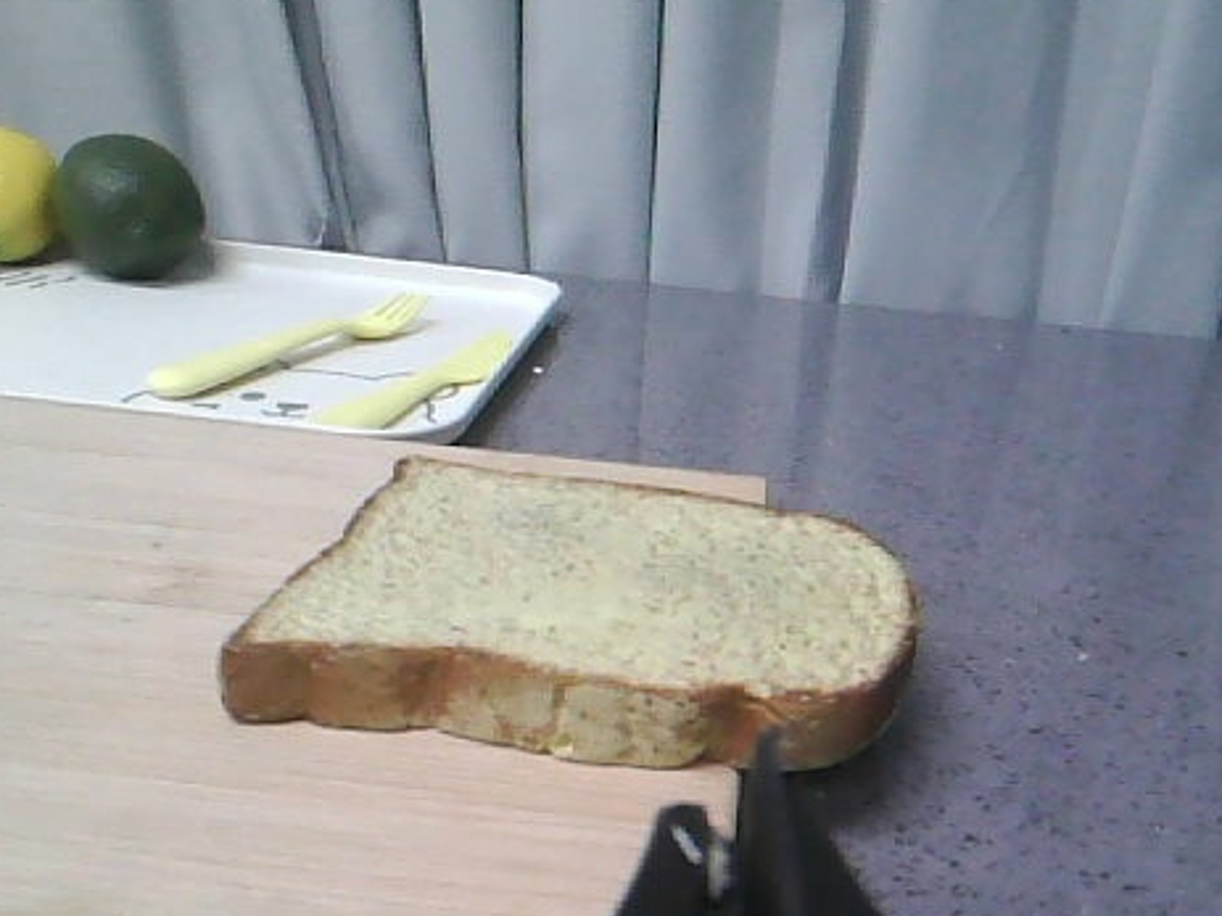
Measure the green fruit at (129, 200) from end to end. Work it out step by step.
Actual size ≈ 6.9 cm
Edges: (129, 135), (129, 278)
Size in the image = 278 - 135 = 143 px
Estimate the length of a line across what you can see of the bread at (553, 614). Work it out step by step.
Actual size ≈ 14.0 cm
Edges: (284, 583), (911, 657)
Size in the image = sqrt((911 - 284)^2 + (657 - 583)^2) = 631 px
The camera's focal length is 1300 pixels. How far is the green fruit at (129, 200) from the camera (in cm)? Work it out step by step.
Distance from the camera = focal length * actual size / size in the image = 1300 * 6.9 / 143 = 62.7 cm
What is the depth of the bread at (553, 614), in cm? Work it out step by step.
Distance from the camera = focal length * actual size / size in the image = 1300 * 14.0 / 631 = 28.8 cm
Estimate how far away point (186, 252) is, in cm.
64.4
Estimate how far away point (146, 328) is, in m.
0.571
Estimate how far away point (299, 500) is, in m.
0.378
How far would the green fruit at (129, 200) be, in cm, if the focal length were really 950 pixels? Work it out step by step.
Distance from the camera = focal length * actual size / size in the image = 950 * 6.9 / 143 = 45.8 cm
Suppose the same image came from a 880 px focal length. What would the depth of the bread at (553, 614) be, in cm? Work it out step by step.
Distance from the camera = focal length * actual size / size in the image = 880 * 14.0 / 631 = 19.5 cm
